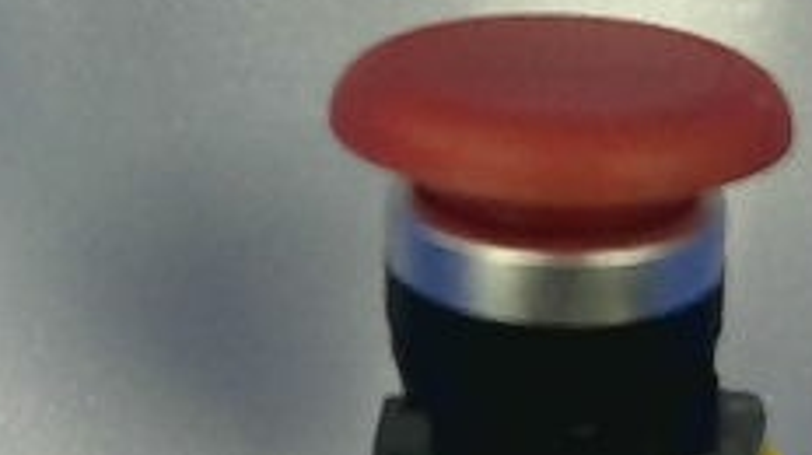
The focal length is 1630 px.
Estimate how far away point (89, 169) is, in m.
0.189
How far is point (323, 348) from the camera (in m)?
0.194
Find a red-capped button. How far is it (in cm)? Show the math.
Pixel: (540, 127)
Opposite edges: (338, 132), (789, 120)
Size in pixels = √((789 - 338)² + (132 - 120)²) = 451 px
Actual size ≈ 3.9 cm
Depth = focal length · actual size / size in pixels = 1630 · 3.9 / 451 = 14.1 cm
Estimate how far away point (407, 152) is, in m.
0.139
